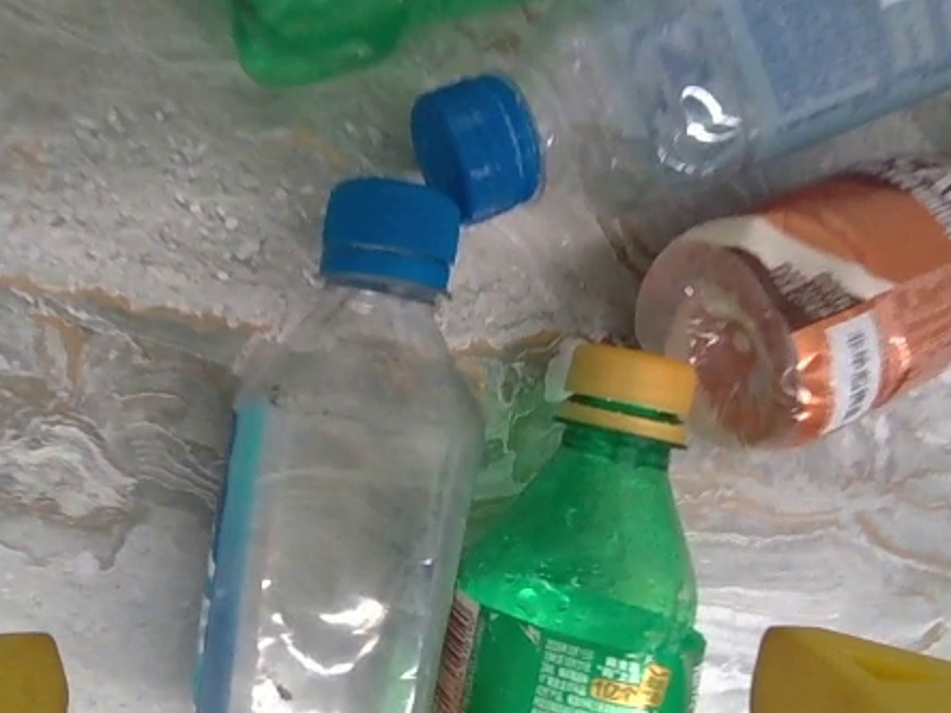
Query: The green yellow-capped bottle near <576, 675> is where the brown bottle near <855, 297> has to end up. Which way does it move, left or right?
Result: Left
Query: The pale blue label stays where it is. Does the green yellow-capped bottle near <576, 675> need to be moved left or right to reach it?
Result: Right
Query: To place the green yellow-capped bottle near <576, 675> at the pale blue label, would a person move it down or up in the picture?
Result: Up
